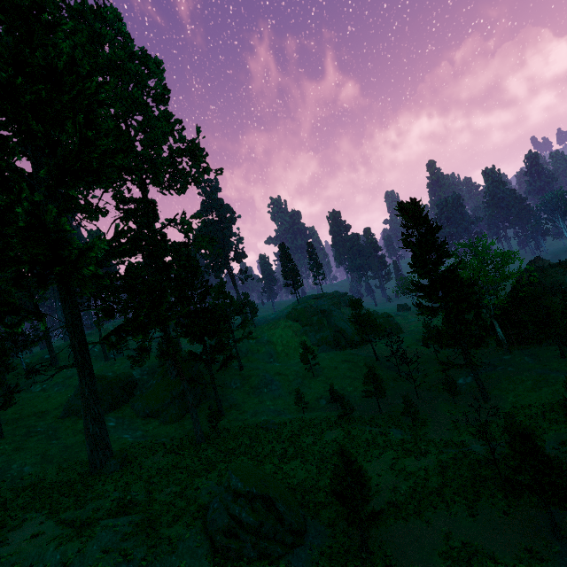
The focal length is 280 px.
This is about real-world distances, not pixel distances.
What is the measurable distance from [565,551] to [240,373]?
135ft

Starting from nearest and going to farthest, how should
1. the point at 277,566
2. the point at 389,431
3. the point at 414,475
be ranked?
1. the point at 277,566
2. the point at 414,475
3. the point at 389,431

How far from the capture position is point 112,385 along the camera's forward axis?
4016 cm

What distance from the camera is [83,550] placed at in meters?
14.9

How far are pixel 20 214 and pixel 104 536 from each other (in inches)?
876

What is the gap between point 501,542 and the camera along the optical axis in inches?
619

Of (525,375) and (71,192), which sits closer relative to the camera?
(71,192)

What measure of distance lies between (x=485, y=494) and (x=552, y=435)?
11009 mm

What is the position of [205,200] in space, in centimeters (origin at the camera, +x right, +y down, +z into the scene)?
(-2169, -2292, 7844)

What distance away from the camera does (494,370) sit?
3631 cm

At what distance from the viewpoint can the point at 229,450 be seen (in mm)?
29328

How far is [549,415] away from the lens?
86.8 feet

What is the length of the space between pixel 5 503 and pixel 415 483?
3198 cm

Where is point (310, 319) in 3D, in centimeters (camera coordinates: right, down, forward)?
(584, 775, 6125)

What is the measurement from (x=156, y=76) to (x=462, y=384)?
59370 mm

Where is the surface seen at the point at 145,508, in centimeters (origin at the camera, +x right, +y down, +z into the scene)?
(-930, 1516, 1914)

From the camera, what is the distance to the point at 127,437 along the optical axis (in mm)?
33344

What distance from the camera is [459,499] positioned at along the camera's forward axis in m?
19.3

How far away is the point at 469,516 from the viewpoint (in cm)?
1778

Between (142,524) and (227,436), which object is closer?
(142,524)

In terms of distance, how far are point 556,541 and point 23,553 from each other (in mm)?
28549

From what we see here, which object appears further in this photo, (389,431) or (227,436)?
(227,436)

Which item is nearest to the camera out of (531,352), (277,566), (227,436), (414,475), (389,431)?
(277,566)
